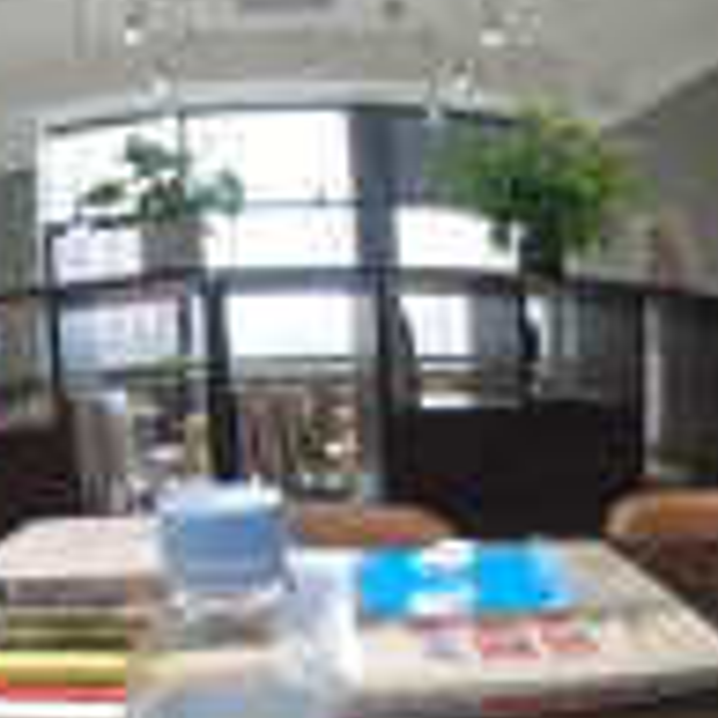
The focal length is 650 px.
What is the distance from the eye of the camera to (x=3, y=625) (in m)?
0.351

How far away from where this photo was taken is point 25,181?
5.952 meters

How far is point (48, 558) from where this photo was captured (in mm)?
416

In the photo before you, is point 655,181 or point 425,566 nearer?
point 425,566

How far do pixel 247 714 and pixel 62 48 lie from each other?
6.743 meters

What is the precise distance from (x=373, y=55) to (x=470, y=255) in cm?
222.9

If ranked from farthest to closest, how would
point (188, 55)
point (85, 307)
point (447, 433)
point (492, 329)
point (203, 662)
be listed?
point (188, 55) → point (492, 329) → point (85, 307) → point (447, 433) → point (203, 662)

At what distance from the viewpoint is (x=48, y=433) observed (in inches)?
56.18

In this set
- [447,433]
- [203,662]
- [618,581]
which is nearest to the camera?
[203,662]

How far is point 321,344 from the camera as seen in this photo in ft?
20.649

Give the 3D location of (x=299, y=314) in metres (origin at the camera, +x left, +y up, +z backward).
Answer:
(0.555, 0.442, -6.279)

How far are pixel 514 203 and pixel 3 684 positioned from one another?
1705mm

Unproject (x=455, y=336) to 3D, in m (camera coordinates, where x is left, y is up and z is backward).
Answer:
(-0.938, 0.246, -6.292)

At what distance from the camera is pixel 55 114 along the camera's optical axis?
5838 mm

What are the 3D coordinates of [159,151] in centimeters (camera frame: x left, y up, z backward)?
(49.9, 58.1, -162.6)

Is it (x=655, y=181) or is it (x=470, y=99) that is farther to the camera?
(x=470, y=99)

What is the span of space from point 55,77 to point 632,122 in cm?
531.9

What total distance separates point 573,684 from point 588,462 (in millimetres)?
1384

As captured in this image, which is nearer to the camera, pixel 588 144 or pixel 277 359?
pixel 588 144

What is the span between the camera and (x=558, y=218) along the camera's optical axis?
1749mm

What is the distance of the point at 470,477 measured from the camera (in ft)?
5.117

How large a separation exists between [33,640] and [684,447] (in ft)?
6.999

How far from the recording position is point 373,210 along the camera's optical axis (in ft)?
21.048
